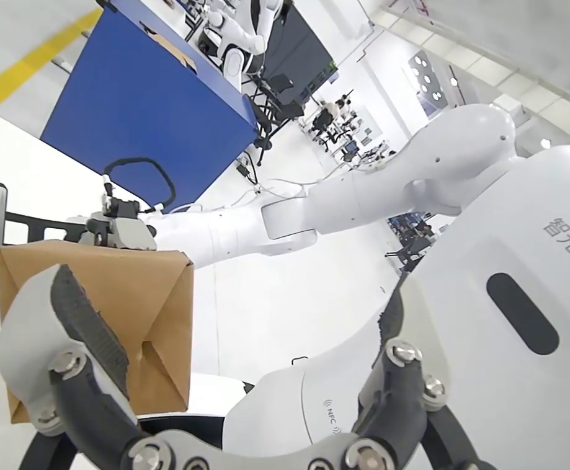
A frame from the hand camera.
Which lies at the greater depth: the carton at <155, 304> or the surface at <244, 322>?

the surface at <244, 322>

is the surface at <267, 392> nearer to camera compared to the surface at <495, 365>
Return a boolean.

false

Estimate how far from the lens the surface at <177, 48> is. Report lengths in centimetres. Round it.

around 107 cm

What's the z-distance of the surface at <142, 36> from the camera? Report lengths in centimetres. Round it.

around 89 cm

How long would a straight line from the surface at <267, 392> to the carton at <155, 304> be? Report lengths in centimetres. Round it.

around 36 cm

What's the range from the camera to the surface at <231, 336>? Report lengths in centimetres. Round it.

around 157 cm

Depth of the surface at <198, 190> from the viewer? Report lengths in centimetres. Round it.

around 133 cm

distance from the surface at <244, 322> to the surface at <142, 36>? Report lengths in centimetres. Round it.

around 142 cm

